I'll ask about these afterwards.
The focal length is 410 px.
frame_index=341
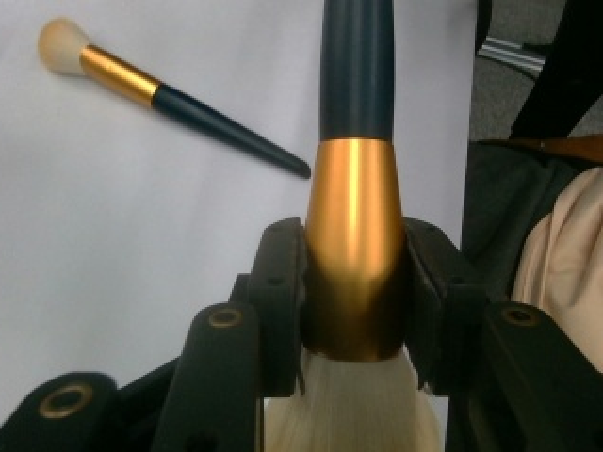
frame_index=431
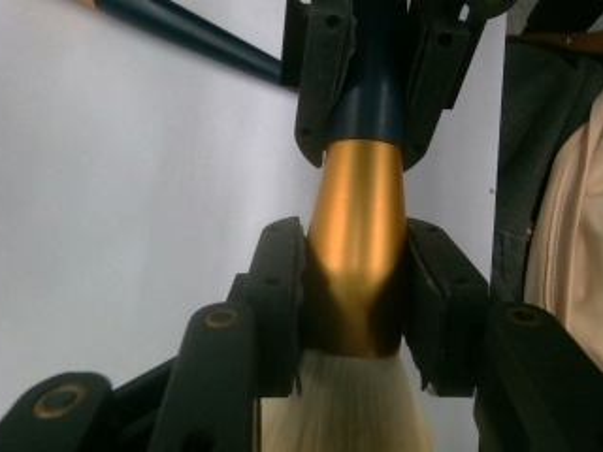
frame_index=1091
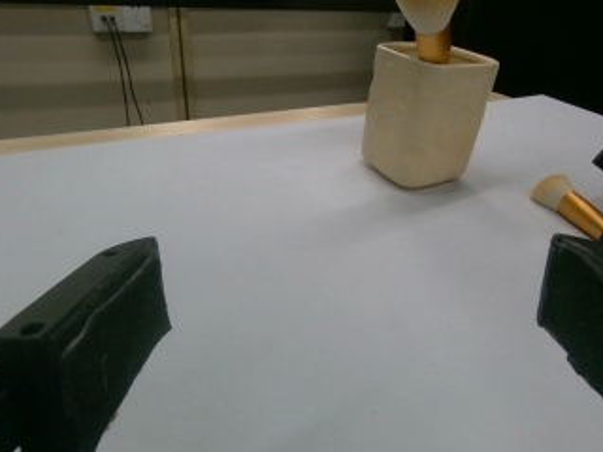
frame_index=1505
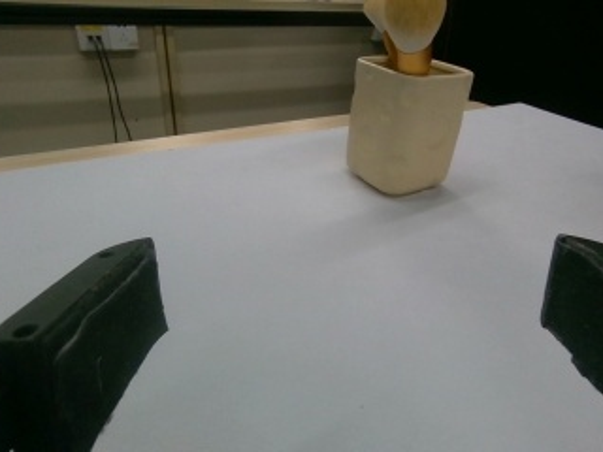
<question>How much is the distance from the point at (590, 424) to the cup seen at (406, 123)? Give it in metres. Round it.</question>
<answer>0.23</answer>
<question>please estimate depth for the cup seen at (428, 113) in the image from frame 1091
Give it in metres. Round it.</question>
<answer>0.32</answer>
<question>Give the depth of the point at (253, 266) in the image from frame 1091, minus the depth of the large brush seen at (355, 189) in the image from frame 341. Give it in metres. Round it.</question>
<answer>0.18</answer>
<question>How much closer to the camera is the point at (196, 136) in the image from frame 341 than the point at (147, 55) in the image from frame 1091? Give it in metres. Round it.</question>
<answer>1.11</answer>
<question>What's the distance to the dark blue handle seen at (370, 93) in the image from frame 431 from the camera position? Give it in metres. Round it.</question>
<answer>0.08</answer>
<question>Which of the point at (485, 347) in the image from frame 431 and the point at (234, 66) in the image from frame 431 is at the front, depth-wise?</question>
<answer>point at (485, 347) in the image from frame 431</answer>
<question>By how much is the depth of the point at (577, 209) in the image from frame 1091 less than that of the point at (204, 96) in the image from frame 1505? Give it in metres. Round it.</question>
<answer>1.21</answer>
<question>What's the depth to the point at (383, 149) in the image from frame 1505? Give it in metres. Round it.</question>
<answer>0.35</answer>
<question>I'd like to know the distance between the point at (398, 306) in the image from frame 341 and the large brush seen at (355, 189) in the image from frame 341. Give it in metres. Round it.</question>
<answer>0.03</answer>
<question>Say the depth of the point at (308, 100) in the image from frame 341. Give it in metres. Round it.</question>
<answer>0.26</answer>
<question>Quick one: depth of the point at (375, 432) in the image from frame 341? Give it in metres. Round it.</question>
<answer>0.07</answer>
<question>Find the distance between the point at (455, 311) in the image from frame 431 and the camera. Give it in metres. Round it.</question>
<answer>0.07</answer>
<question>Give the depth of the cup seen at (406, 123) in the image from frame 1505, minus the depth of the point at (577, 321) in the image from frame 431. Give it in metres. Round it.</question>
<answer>0.09</answer>
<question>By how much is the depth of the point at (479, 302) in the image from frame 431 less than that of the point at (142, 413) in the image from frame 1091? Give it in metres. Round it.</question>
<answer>0.11</answer>
